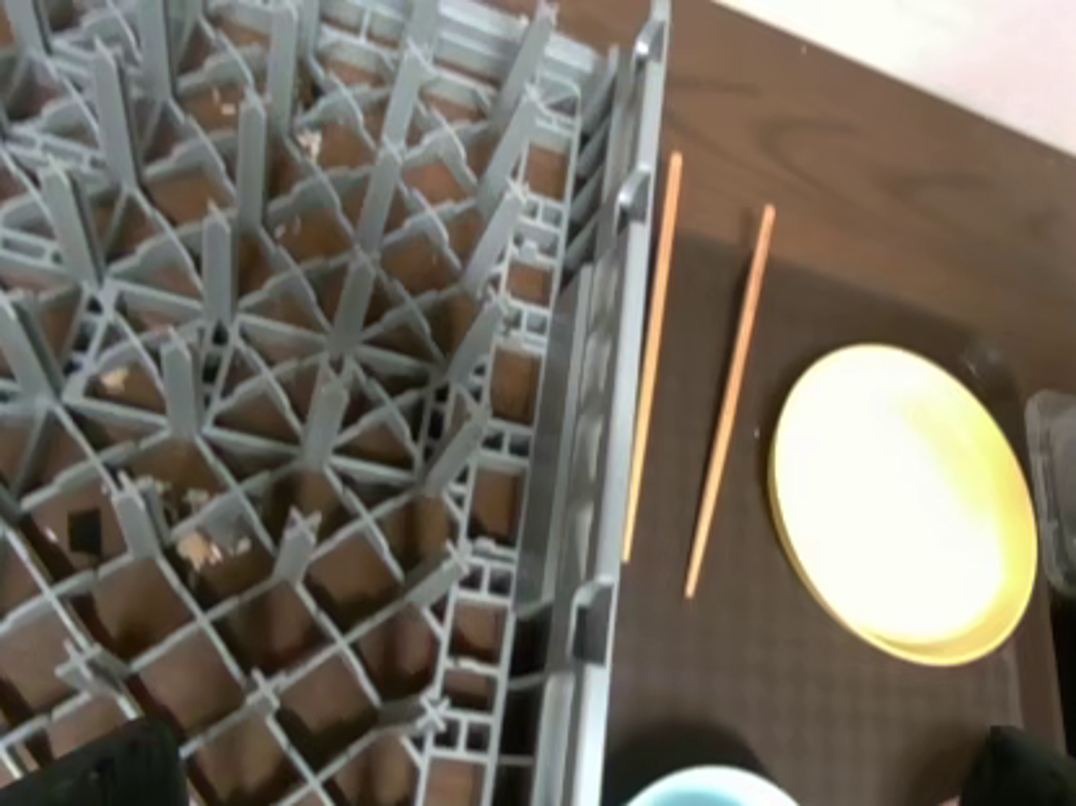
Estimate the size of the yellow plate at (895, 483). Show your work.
Actual span ≈ 18.5 cm
Edge pixels: (827, 358), (977, 657)
Span in pixels = √((977 - 827)² + (657 - 358)²) = 335 px
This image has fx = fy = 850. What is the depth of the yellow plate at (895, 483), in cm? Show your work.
Distance = focal length × actual span / span in pixels = 850 × 18.5 / 335 = 46.9 cm
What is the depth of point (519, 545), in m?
0.38
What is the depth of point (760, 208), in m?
0.53
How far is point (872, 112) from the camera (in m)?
0.60
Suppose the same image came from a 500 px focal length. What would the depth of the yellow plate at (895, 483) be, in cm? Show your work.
Distance = focal length × actual span / span in pixels = 500 × 18.5 / 335 = 27.6 cm
